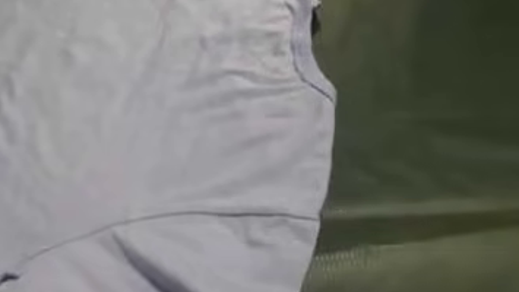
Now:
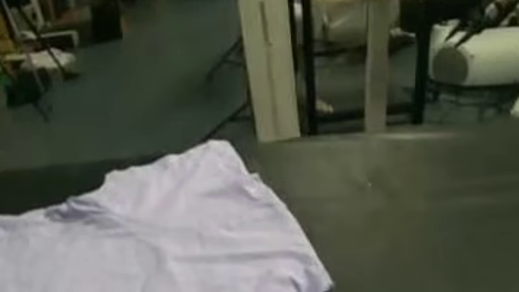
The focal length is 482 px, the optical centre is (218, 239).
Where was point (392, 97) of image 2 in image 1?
out of view
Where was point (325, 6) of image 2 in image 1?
out of view
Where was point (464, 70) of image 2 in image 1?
out of view
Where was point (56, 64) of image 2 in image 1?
out of view
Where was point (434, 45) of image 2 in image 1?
out of view
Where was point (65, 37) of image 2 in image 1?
out of view
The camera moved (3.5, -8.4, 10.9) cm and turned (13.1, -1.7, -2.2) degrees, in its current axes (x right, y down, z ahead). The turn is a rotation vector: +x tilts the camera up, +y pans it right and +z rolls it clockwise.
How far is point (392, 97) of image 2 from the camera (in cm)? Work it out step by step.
Same point in image 1: out of view, so can't triangulate
Depth ≈ 251.7 cm
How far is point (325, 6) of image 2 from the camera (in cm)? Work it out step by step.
Same point in image 1: out of view, so can't triangulate
Depth ≈ 115.0 cm
